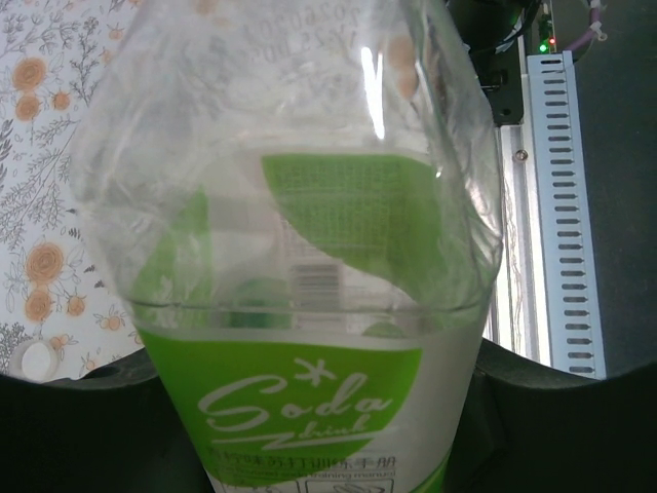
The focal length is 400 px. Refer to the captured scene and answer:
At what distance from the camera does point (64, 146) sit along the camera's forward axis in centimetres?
41.4

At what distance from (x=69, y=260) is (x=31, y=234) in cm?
5.3

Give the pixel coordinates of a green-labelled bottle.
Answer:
(308, 308)

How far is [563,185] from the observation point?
34.8cm

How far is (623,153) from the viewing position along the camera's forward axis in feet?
1.137

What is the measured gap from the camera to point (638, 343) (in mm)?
317

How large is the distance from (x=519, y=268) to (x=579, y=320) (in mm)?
61

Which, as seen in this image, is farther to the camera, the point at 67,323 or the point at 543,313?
the point at 67,323

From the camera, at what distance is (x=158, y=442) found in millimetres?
67

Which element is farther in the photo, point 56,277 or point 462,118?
point 56,277

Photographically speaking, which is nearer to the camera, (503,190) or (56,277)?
(503,190)

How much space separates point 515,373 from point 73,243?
424 millimetres

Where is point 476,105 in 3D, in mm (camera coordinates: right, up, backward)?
(137, 128, -360)

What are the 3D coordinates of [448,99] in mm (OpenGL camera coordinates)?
(111, 133, -360)

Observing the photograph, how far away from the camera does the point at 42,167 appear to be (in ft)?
1.353

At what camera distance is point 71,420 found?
1.92 inches

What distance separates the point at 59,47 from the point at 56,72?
3.1 centimetres

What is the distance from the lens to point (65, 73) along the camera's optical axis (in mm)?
432
